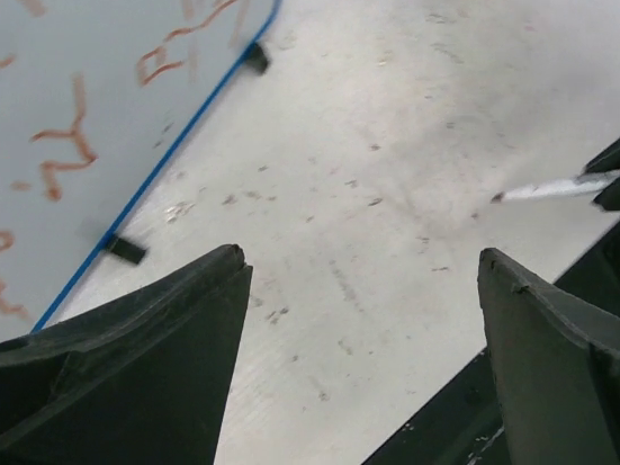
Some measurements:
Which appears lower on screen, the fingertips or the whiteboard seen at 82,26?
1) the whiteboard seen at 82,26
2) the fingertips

2

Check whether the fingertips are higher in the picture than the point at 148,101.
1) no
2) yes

1

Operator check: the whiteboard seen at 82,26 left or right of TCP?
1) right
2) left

2

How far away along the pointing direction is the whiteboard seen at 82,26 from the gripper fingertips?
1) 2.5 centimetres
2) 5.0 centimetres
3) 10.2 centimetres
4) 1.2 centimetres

3

